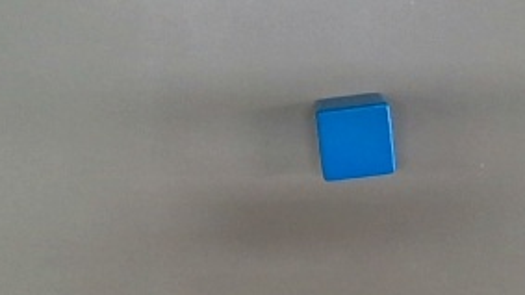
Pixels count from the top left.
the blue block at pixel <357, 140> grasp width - 5 centimetres
